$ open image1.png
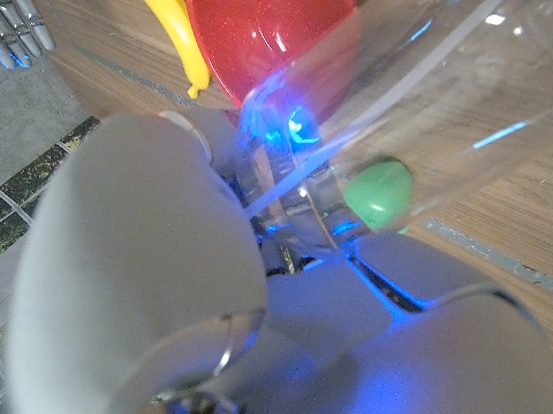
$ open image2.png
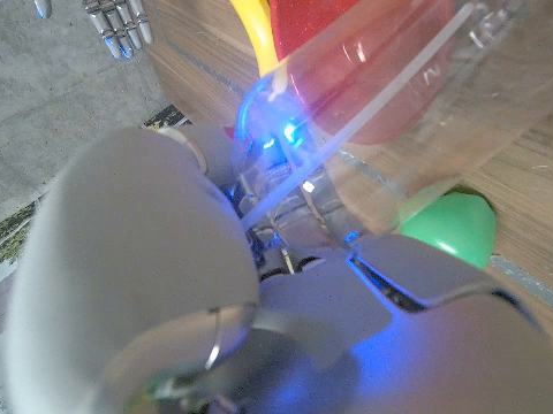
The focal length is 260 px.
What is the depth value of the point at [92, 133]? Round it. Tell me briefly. 82 centimetres.
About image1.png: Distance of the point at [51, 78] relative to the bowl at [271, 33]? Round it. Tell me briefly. Around 81 centimetres.
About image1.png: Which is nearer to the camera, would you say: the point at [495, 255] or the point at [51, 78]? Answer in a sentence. The point at [495, 255] is closer.
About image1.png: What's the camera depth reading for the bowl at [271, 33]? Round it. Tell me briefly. Somewhere near 26 centimetres.
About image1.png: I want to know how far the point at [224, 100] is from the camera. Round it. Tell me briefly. Around 38 centimetres.
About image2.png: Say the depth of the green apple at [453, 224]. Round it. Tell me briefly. Around 22 centimetres.
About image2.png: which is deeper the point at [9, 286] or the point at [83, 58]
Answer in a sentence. The point at [83, 58] sits farther back.
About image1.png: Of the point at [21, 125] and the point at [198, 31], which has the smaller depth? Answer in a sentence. It's the point at [198, 31].
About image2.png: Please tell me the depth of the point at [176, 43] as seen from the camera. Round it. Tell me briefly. Around 59 centimetres.
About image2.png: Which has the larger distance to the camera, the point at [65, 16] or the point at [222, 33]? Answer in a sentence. The point at [65, 16] is deeper.
